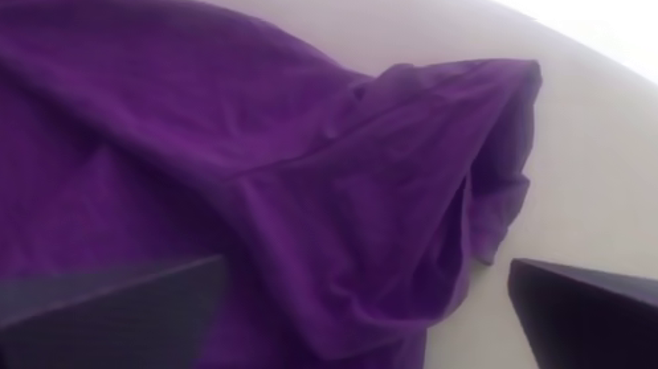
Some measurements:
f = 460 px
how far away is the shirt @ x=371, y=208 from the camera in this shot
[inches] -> ~8.6 in
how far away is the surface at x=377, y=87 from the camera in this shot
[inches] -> ~9.9 in
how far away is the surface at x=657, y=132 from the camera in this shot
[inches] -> ~12.4 in
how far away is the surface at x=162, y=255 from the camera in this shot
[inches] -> ~9.6 in
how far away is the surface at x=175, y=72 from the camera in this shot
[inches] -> ~11.8 in
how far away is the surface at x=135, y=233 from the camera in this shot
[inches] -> ~9.7 in
